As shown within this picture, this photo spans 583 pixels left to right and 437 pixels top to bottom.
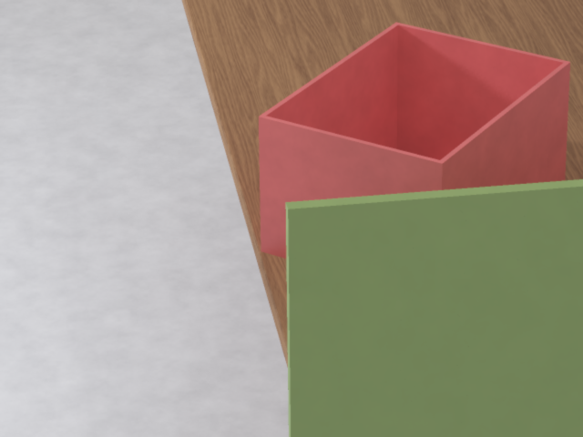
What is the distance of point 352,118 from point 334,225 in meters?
0.598

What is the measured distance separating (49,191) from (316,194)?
6.314 feet

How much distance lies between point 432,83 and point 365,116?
0.396 ft

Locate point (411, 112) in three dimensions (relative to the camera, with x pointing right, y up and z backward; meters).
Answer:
(0.189, 0.167, -3.914)

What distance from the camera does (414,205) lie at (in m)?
3.234

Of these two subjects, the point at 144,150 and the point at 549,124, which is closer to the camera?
the point at 549,124

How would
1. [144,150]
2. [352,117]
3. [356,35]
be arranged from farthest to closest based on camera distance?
[144,150], [356,35], [352,117]

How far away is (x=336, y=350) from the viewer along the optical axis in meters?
3.317

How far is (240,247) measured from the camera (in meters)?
5.173

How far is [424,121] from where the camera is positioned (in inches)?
153.81

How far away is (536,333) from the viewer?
3.352 meters

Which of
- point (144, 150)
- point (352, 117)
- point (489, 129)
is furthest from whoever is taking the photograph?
point (144, 150)

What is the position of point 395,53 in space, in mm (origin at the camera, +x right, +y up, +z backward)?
(163, 258, -3875)

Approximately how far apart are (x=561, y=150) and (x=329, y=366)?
652 mm

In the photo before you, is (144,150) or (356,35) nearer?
(356,35)

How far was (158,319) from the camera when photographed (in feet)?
16.108

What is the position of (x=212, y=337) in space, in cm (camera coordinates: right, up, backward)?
(-15.4, -23.2, -484.4)

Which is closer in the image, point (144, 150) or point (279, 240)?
point (279, 240)

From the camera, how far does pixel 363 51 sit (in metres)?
3.780

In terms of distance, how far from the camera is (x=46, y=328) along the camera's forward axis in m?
4.883

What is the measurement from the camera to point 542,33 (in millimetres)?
4378

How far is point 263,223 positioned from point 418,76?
40.5 centimetres

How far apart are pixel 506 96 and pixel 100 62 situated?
2.362 metres
